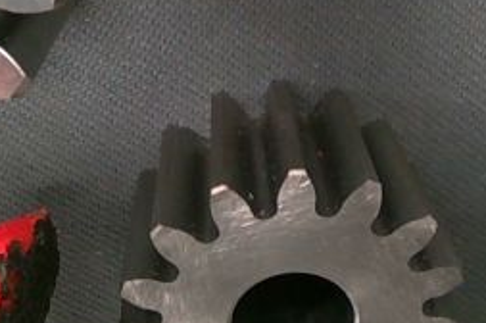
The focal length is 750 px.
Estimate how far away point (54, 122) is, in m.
0.106
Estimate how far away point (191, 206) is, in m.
0.089
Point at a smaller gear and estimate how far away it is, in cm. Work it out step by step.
Location: (294, 225)
Endpoints: (127, 255), (459, 280)
Span in pixels = √((459 - 127)² + (280 - 255)²) = 333 px
Actual span ≈ 4.0 cm
Depth = focal length · actual span / span in pixels = 750 · 4.0 / 333 = 9.0 cm
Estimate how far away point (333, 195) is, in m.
0.088
